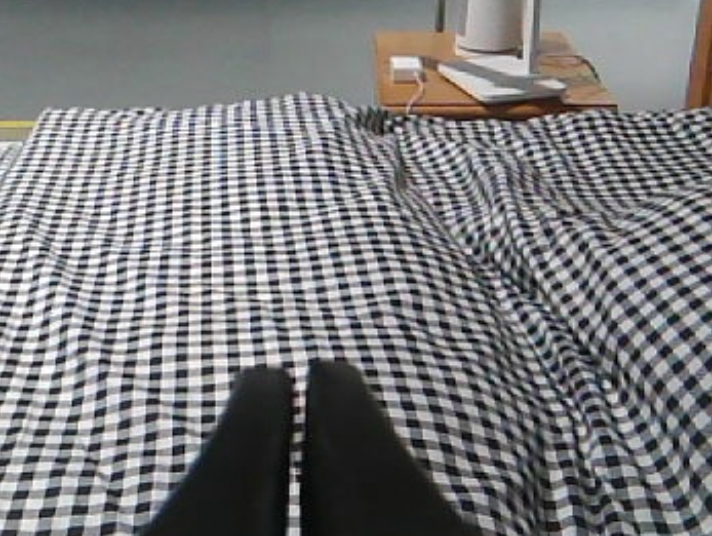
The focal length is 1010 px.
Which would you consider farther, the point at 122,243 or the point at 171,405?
the point at 122,243

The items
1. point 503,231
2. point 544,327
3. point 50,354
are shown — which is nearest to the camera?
point 50,354

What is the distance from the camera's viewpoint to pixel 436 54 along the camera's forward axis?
1.900 metres

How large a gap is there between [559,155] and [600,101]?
0.345m

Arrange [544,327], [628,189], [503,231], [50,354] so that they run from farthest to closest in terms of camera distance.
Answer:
[628,189] > [503,231] > [544,327] > [50,354]

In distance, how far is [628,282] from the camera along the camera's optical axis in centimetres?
89.9

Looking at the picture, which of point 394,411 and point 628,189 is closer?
point 394,411

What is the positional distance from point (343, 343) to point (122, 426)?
0.194 m

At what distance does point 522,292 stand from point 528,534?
363 mm

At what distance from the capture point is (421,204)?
44.89 inches

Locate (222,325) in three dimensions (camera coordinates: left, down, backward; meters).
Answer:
(0.112, 0.049, -0.862)

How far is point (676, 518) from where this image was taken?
738mm

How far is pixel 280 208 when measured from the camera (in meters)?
1.074

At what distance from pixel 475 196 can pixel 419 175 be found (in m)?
0.099

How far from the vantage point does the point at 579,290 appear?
0.939 m

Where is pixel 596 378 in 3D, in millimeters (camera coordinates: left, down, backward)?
(-201, 92, -877)

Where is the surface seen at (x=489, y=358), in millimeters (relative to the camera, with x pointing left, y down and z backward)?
(-112, 75, -866)

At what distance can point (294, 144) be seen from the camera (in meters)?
1.234

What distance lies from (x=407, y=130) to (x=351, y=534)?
1.376 meters

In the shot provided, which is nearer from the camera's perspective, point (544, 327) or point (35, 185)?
point (544, 327)

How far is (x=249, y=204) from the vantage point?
108.8 cm

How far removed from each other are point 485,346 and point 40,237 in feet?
1.561

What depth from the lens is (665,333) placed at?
0.832m
